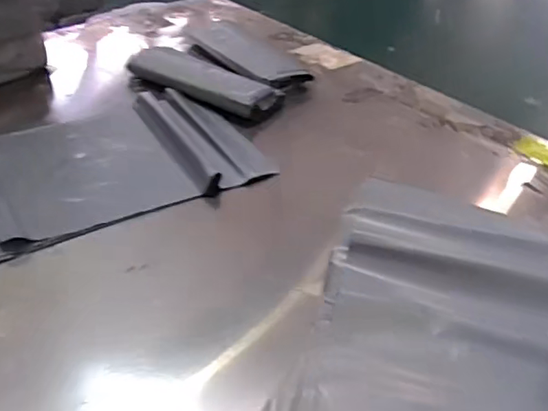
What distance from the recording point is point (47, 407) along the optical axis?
0.631 m

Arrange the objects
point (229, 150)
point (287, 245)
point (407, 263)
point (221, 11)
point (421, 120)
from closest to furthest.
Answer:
1. point (407, 263)
2. point (287, 245)
3. point (229, 150)
4. point (421, 120)
5. point (221, 11)

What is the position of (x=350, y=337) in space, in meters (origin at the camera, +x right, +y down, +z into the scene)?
(0.100, 0.173, 0.716)

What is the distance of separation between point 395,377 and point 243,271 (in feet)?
1.019

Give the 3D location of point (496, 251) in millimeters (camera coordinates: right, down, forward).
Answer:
(346, 71, 857)

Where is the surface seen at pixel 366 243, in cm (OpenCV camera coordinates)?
(14.2, 5.9, 84.3)

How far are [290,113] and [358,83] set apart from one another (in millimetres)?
221

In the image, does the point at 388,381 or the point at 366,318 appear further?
the point at 366,318

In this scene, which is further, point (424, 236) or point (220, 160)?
point (220, 160)

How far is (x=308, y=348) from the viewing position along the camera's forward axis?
2.326 feet

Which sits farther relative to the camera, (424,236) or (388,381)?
(424,236)

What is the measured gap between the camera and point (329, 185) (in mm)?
1019

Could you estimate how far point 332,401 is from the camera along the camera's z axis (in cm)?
64.6

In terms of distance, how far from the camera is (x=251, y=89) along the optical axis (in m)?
1.199

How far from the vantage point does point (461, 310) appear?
763 millimetres

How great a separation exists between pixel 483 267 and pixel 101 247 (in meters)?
0.575

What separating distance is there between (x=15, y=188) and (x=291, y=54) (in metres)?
0.822

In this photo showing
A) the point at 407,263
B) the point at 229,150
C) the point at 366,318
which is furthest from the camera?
the point at 229,150

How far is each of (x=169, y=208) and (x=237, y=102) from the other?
0.356m

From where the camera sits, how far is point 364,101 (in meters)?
1.290

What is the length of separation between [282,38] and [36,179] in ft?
2.732

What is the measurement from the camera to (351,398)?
64.9cm

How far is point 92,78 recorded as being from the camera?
1.382 m
